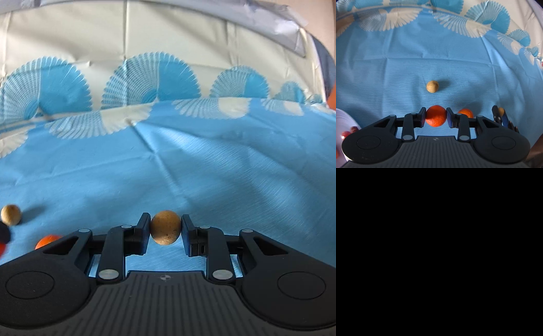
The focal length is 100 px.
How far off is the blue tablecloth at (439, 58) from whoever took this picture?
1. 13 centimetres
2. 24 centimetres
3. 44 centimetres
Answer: 2
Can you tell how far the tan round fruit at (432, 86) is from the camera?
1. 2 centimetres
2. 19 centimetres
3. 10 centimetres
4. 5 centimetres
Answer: 2
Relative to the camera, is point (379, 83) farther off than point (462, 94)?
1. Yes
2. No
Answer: 2
